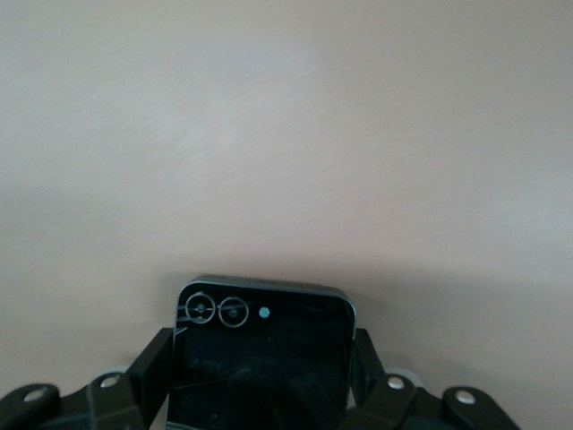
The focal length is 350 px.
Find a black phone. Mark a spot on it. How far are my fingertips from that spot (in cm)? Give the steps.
Where the fingertips would meet: at (265, 342), depth ≈ 16.4 cm
Black phone: at (263, 347), depth ≈ 14.1 cm
Ahead = object depth - fingertip depth = 14.1 - 16.4 = -2.3 cm
Right of the fingertips ≈ 0.1 cm
Down from the fingertips ≈ -0.7 cm
Total distance = √(ahead² + right² + down²) = √((-2.3)² + 0.1² + (-0.7)²) = 2.4 cm
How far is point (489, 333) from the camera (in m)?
0.16
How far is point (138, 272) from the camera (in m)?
0.16
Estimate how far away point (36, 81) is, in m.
0.16
